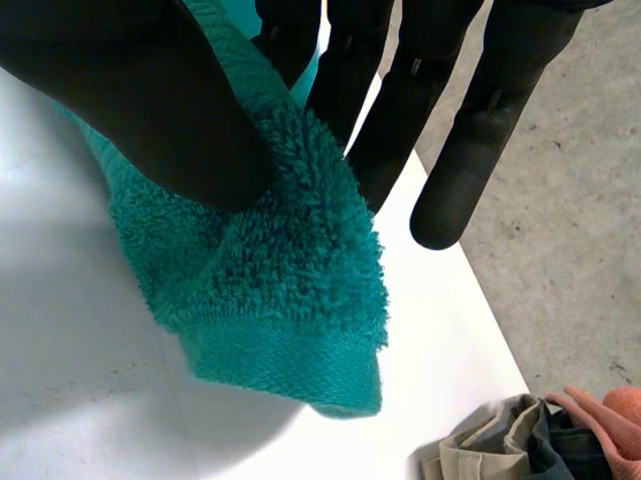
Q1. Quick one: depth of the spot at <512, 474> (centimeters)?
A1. Approximately 23.6cm.

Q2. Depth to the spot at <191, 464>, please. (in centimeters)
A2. Approximately 16.8cm.

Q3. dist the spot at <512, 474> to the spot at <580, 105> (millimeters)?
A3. Approximately 506mm.

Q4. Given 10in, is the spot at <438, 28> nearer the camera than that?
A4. Yes.

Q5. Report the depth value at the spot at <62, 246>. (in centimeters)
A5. Approximately 16.4cm.

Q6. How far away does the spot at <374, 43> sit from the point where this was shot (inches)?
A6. Approximately 5.6in.

